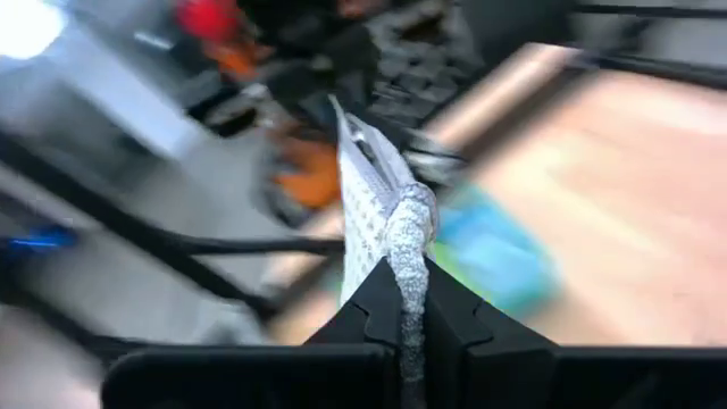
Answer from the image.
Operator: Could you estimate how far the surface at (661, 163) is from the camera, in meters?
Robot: About 0.435 meters
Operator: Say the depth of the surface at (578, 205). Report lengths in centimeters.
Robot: About 46.7 centimeters
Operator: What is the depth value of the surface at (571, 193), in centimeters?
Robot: About 48.3 centimeters
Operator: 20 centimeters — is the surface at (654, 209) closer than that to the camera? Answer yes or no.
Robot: No
